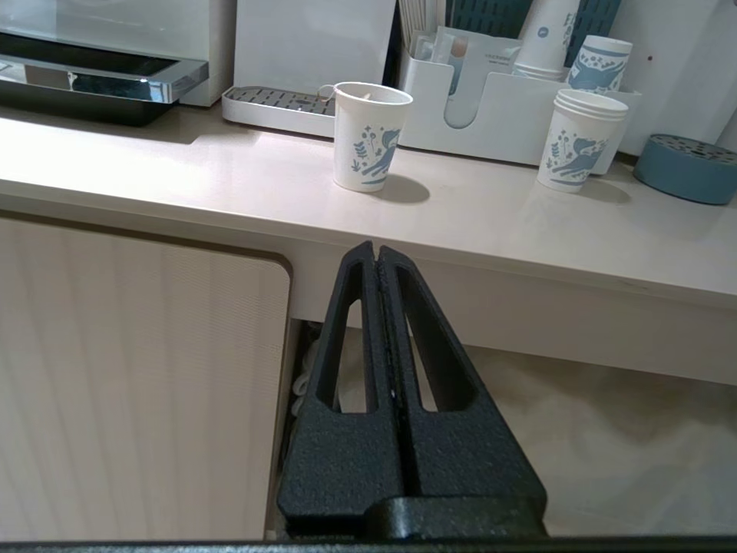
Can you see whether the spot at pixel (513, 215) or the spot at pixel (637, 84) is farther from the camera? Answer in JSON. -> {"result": "spot at pixel (637, 84)"}
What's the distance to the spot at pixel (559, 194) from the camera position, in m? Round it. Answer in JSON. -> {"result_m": 0.58}
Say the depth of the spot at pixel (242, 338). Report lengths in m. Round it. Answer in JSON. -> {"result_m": 0.47}
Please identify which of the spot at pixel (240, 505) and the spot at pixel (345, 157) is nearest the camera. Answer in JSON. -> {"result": "spot at pixel (345, 157)"}
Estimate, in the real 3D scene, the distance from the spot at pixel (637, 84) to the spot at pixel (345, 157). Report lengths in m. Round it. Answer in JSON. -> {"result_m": 0.46}
